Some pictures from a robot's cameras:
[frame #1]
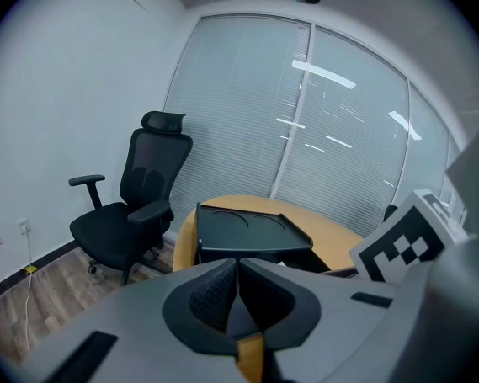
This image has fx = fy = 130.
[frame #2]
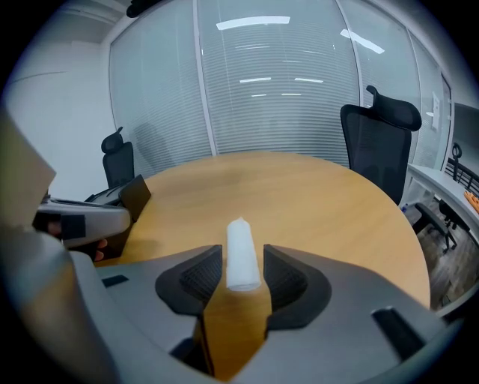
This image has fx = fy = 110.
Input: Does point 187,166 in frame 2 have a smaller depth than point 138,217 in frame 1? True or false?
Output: False.
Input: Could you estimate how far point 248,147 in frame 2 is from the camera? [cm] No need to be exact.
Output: 75 cm.
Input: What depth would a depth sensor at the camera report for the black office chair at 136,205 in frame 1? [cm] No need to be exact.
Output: 77 cm.
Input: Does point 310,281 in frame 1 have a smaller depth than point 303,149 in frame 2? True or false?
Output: True.
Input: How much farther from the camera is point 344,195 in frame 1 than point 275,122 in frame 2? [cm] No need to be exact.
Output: 16 cm.
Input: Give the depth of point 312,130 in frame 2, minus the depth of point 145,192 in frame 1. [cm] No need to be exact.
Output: -12 cm.
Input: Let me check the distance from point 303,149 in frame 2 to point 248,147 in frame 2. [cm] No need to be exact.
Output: 38 cm.
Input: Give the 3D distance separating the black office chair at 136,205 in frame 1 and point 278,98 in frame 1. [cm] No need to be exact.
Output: 127 cm.
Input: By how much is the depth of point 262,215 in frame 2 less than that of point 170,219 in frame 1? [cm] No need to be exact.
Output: 58 cm.
